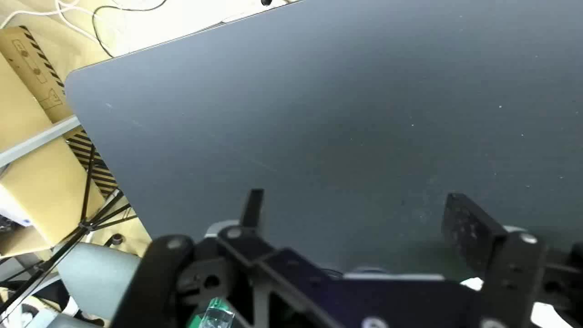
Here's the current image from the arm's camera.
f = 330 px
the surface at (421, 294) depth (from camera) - 9.1 cm
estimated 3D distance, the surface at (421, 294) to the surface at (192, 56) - 50.8 cm
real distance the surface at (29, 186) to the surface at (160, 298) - 146.6 cm
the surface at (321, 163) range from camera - 57.8 cm
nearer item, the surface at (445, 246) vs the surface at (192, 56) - the surface at (192, 56)
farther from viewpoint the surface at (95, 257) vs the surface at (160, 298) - the surface at (95, 257)
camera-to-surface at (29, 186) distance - 121.9 cm
